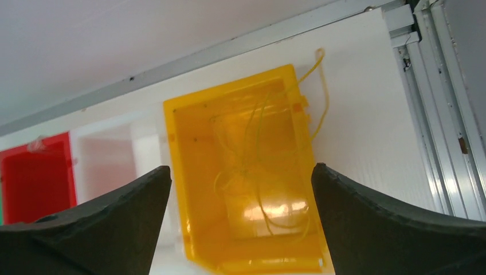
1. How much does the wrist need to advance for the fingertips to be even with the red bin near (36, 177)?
approximately 3.3 in
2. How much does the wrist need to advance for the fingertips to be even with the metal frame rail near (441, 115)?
approximately 3.8 in
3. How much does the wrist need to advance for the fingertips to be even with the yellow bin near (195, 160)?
approximately 2.1 in
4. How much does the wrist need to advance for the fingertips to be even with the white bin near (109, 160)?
approximately 3.3 in
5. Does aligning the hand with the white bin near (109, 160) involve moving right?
no
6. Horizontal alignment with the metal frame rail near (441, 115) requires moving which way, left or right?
right
